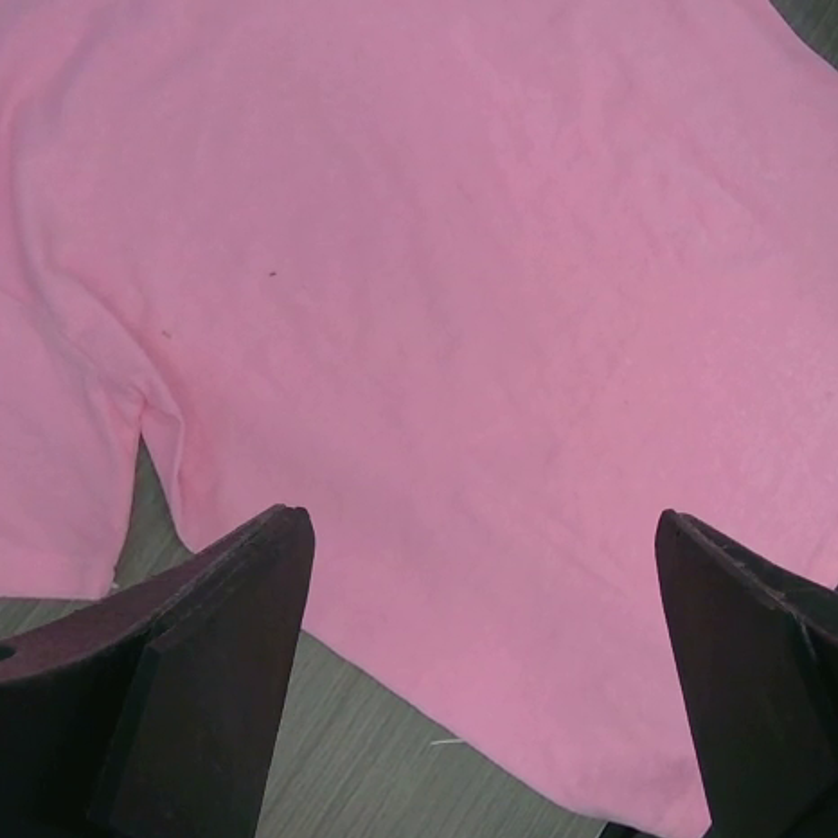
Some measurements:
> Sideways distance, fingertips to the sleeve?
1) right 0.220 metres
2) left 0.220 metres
2
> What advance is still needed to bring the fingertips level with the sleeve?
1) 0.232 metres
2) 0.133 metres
2
